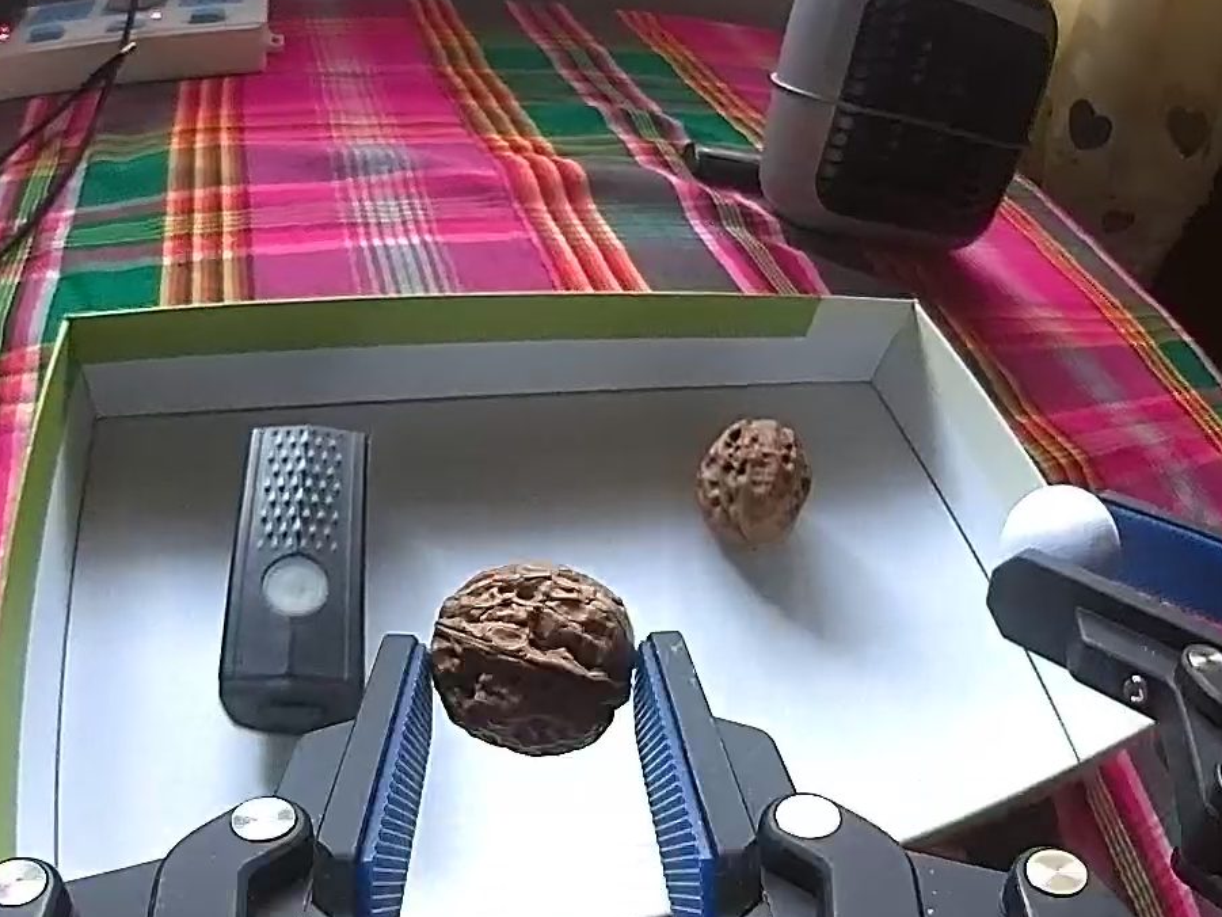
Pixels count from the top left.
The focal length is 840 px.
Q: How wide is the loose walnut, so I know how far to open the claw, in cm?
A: Around 2.8 centimeters
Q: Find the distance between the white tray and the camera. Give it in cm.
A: Around 19.5 centimeters
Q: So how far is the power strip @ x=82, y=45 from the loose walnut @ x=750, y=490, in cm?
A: Around 35.1 centimeters
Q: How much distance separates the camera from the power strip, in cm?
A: Around 31.8 centimeters
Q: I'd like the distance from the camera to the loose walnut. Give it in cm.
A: Around 18.9 centimeters
